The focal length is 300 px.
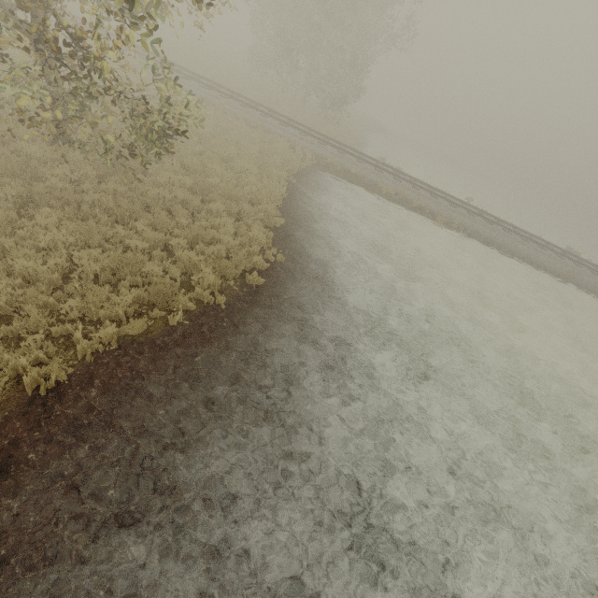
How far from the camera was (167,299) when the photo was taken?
6.48 meters

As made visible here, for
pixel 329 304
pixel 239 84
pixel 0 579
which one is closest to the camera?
pixel 0 579

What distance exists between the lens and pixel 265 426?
18.7ft

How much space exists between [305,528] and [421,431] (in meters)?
3.64

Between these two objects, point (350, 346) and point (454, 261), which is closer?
point (350, 346)

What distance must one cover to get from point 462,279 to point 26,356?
15993mm

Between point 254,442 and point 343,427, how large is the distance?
1962 mm

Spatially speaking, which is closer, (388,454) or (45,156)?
(388,454)

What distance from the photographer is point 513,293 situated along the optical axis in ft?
53.1

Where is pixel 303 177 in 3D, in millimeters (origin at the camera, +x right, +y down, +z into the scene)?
(225, -6488, 16031)

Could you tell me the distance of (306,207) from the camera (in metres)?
13.5

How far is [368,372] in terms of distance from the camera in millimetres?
7719

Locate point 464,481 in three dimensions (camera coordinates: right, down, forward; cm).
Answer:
(362, 399, 653)

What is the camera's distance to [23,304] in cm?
535

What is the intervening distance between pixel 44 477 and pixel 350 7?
29.7m

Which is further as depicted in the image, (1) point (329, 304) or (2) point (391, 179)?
(2) point (391, 179)

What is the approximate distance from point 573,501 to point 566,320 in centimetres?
1259

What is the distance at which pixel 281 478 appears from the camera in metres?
5.17

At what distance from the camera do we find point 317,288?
30.9 feet

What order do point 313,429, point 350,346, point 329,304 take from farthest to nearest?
point 329,304, point 350,346, point 313,429

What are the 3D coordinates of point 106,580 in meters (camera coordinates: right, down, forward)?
(-2.34, 3.43, 3.64)

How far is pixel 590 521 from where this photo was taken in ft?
23.2
